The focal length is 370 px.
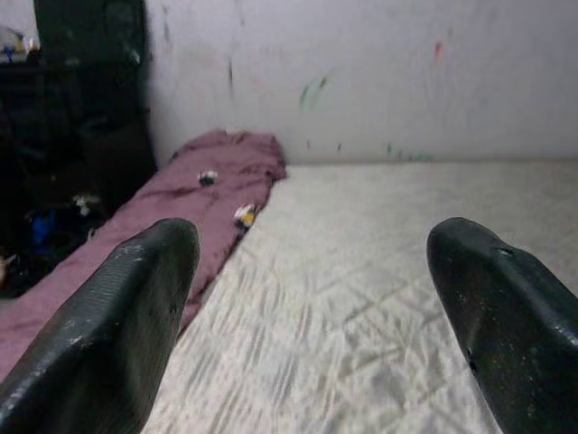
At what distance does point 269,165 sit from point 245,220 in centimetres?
30.5

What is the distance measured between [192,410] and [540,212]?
0.908m

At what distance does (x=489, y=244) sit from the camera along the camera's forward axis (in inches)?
3.07

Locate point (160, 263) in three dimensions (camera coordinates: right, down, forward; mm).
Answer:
(-27, 9, 76)

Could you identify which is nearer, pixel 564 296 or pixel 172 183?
pixel 564 296

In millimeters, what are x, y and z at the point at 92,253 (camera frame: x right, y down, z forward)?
(-497, 88, 908)

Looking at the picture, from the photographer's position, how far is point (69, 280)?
2.676 ft

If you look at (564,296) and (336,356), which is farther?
(336,356)

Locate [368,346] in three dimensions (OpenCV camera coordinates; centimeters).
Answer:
(12.6, 20.9, 59.3)

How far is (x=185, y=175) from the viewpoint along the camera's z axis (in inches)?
47.00

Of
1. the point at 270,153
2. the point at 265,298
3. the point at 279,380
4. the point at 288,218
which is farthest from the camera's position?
the point at 270,153

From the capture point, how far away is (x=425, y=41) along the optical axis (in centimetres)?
113.7

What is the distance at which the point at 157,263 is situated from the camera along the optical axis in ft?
0.246

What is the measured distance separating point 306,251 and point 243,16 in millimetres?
852

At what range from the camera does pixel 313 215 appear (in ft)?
3.300

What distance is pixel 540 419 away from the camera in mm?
62

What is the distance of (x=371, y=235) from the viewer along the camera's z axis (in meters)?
0.888

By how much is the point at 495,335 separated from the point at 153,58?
148.9cm

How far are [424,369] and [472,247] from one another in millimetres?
538

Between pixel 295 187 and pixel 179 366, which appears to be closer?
pixel 179 366

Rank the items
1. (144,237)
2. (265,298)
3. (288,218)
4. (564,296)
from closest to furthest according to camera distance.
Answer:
(564,296) < (144,237) < (265,298) < (288,218)

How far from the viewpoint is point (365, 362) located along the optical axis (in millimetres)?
567

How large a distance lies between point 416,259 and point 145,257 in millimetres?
774
